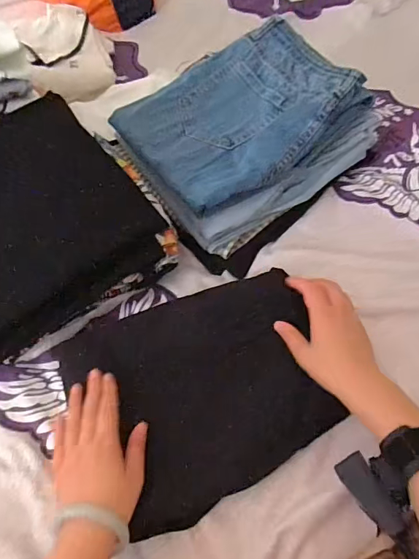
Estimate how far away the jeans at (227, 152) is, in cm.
60.8
